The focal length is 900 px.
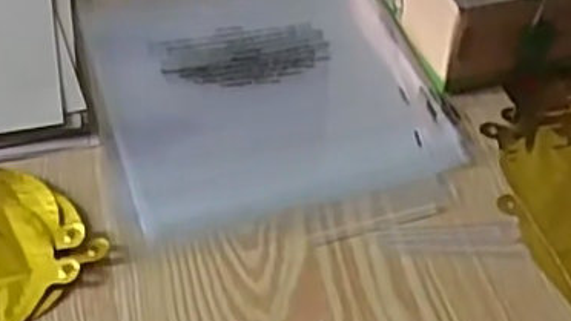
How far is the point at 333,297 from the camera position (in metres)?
0.487

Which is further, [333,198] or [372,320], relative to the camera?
[333,198]

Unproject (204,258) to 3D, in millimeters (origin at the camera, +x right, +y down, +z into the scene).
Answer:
(-45, 56, 506)

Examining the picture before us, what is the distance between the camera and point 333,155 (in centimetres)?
56.2

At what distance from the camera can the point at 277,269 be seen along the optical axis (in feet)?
1.641

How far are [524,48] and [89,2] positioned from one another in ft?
1.030

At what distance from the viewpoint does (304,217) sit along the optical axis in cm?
52.8

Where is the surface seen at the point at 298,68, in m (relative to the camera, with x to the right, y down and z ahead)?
(0.009, -0.063, 0.620)

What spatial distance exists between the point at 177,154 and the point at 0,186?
10.6 cm

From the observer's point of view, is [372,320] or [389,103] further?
[389,103]

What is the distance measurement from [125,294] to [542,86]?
315 mm

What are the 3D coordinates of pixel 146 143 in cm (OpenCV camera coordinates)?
(-8.7, -1.0, 56.8)

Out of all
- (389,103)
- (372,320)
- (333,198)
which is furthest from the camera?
(389,103)

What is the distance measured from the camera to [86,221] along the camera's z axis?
523 mm

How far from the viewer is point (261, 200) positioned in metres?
0.537

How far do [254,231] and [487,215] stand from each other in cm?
13.9

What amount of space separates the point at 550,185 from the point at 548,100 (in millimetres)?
84

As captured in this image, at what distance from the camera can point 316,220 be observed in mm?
525

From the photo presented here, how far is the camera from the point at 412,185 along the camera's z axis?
1.782ft

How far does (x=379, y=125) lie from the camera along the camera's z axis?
57.8 centimetres

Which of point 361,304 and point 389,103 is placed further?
point 389,103

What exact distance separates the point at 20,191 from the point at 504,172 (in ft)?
0.961

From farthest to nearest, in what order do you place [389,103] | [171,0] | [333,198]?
[171,0] → [389,103] → [333,198]
